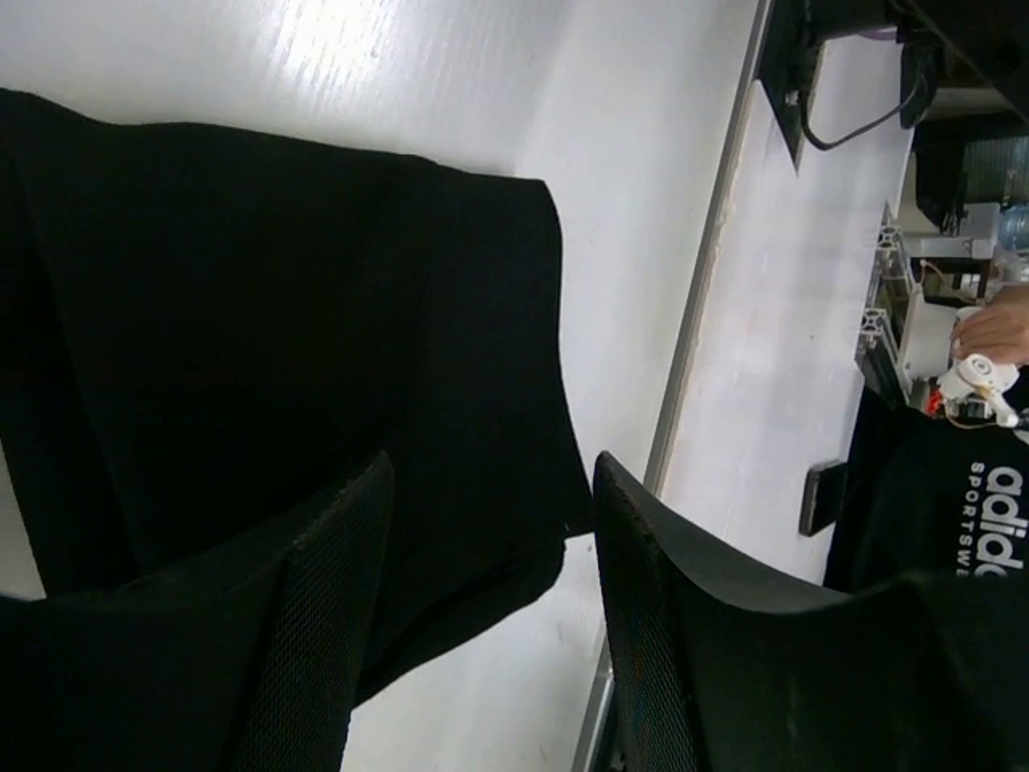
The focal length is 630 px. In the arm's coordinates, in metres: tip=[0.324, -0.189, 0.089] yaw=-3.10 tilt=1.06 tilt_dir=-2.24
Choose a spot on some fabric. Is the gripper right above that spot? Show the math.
Fabric: at (259, 312)
Spot straight below the gripper: (346, 426)
Error right in the image ~ -0.025 m
Error up in the image ~ 0.034 m
Image right, in the arm's axes = (cos(yaw), sin(yaw)) = (cos(-3.10), sin(-3.10)) = (-0.999, -0.042)
Image up, in the arm's axes = (-sin(yaw), cos(yaw)) = (0.042, -0.999)
Move = error right * image right + error up * image up = -0.025 * (-0.999, -0.042) + 0.034 * (0.042, -0.999) = (0.026, -0.033) m
Goal = tip + move = (0.324, -0.189) + (0.026, -0.033) = (0.350, -0.222) m
Length of the move = sqrt(0.026**2 + (-0.033)**2) = 0.042 m
Lined up (within 0.02 m)? 0.042 >= 0.02, so no
